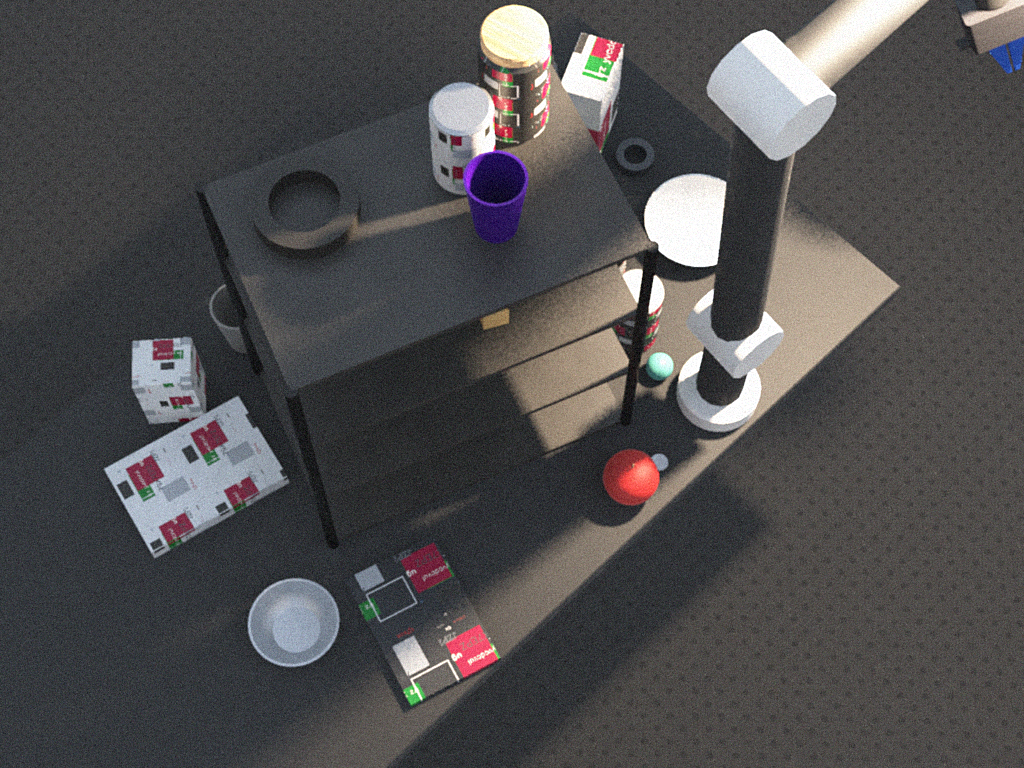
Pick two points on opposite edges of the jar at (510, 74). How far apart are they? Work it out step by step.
Actual size ≈ 7.3 cm
Edges: (478, 74), (549, 74)
Size in pixels = 549 - 478 = 71 px
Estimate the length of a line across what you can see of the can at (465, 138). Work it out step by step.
Actual size ≈ 6.3 cm
Edges: (431, 138), (493, 138)
Size in pixels = 493 - 431 = 62 px
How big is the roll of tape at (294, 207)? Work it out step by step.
Actual size ≈ 11.4 cm
Edges: (251, 214), (359, 199)
Size in pixels = √((359 - 251)² + (214 - 199)²) = 109 px
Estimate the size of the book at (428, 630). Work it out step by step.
Actual size ≈ 17.8 cm
Edges: (389, 557), (455, 682)
Size in pixels = √((455 - 389)² + (682 - 557)²) = 141 px
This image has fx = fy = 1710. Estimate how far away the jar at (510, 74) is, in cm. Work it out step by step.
Depth = focal length · actual size / size in pixels = 1710 · 7.3 / 71 = 175.8 cm
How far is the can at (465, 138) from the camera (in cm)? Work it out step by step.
Depth = focal length · actual size / size in pixels = 1710 · 6.3 / 62 = 173.8 cm
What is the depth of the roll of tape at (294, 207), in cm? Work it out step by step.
Depth = focal length · actual size / size in pixels = 1710 · 11.4 / 109 = 178.8 cm
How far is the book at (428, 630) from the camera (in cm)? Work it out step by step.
Depth = focal length · actual size / size in pixels = 1710 · 17.8 / 141 = 215.9 cm
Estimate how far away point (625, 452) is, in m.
2.141
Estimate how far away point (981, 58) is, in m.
3.423
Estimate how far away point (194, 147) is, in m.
3.331
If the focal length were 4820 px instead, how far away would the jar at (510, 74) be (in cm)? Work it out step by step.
Depth = focal length · actual size / size in pixels = 4820 · 7.3 / 71 = 495.6 cm
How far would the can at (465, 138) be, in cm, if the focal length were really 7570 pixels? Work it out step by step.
Depth = focal length · actual size / size in pixels = 7570 · 6.3 / 62 = 769.2 cm
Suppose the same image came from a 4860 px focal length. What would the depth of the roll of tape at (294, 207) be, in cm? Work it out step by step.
Depth = focal length · actual size / size in pixels = 4860 · 11.4 / 109 = 508.3 cm
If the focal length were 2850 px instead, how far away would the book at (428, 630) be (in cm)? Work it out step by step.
Depth = focal length · actual size / size in pixels = 2850 · 17.8 / 141 = 359.8 cm
